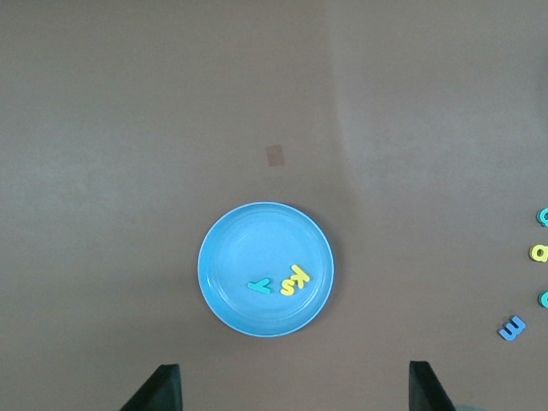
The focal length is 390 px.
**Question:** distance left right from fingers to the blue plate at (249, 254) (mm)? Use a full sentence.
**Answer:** Measured left/right from the fingertips, the blue plate at (249, 254) sits 98 mm to the left.

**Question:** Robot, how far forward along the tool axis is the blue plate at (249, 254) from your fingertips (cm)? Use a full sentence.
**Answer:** In the pointing direction, the distance still to close between the jaws and the blue plate at (249, 254) is 41.0 cm.

